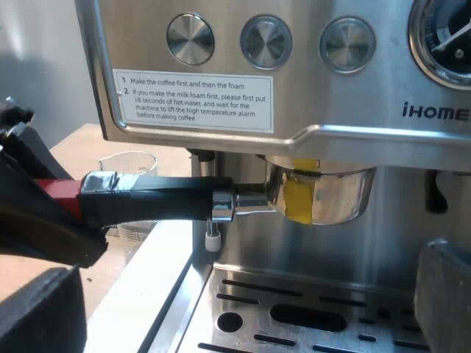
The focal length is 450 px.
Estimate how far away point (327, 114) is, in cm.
18.3
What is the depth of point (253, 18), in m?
0.172
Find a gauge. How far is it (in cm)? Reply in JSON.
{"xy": [440, 22], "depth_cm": 15.9}
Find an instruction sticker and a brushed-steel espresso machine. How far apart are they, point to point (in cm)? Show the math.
Instruction sticker: pixel (218, 102), depth ≈ 19.2 cm
Brushed-steel espresso machine: pixel (329, 106), depth ≈ 18.2 cm
Offset in the image plane ≈ 4.5 cm
Depth offset = 19.2 - 18.2 = 1.0 cm
Total distance = √(offset in the image plane² + depth offset²) = √(4.5² + 1.0²) = 4.6 cm
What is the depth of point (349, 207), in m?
0.241
